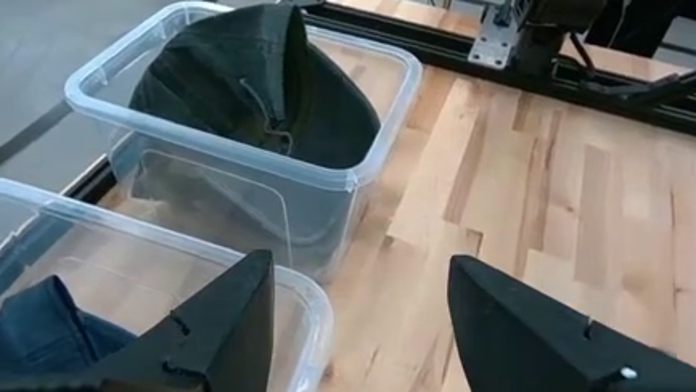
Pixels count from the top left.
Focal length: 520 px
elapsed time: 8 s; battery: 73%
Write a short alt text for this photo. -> Two clear plastic bins holding dark fabric items sit on a wooden work surface in front of a black gripper.
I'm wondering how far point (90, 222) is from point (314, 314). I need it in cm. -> Roughly 18.3 cm.
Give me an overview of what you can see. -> I see two clear plastic bins on a light wooden tabletop, one with a dark green hat in it and the other with a navy blue fabric item. My two black gripper fingers reach in from the bottom of the view. Black metal rails and some hardware run along the far edge of the table.
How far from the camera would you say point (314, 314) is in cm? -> Roughly 31.8 cm.
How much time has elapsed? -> 8 seconds
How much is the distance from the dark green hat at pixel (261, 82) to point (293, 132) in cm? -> Roughly 5.6 cm.
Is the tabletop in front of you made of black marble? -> No, the tabletop is light-coloured wood with visible planks.
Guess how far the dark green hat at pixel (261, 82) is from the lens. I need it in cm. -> Roughly 48.5 cm.
